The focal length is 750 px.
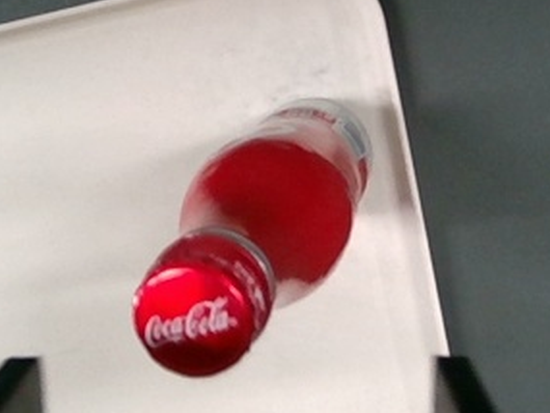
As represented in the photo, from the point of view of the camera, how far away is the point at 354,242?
13.32 inches

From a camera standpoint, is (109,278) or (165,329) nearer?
(165,329)

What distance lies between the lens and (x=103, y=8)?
32.5 cm

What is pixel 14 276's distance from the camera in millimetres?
367

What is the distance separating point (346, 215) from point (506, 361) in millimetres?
158

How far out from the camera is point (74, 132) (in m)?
0.34

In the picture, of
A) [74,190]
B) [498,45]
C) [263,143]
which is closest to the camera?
[263,143]

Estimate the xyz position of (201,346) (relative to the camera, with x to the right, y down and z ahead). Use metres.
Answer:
(-0.016, 0.030, 0.168)

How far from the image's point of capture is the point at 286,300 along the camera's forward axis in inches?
8.19

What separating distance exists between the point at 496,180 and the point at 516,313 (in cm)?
6.2

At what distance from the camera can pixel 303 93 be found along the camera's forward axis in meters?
0.32

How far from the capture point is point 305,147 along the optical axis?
236 mm

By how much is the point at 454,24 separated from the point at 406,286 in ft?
0.39

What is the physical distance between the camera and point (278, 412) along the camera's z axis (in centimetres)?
36.7

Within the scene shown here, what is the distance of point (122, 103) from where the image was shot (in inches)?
13.21

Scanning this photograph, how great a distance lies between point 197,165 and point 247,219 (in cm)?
14.3

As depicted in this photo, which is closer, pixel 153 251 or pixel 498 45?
pixel 498 45

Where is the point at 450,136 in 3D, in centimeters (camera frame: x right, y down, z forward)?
(7.6, -3.1, 32.0)

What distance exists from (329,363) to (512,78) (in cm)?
15.5

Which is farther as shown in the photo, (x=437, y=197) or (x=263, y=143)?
(x=437, y=197)

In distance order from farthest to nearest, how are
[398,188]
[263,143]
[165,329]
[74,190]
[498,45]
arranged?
[74,190] → [398,188] → [498,45] → [263,143] → [165,329]

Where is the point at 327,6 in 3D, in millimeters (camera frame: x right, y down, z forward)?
(22, -86, 311)

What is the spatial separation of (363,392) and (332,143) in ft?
0.47
